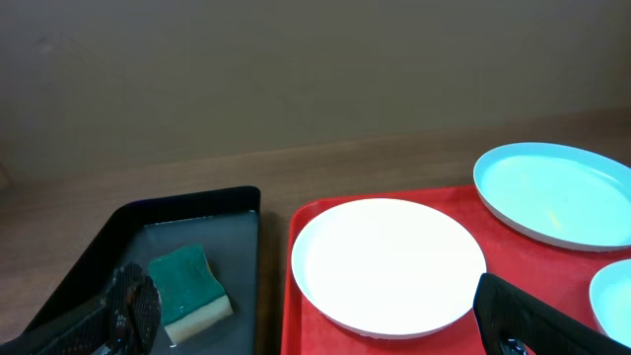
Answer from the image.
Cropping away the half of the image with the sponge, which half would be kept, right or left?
right
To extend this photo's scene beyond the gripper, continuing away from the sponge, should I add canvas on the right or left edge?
right
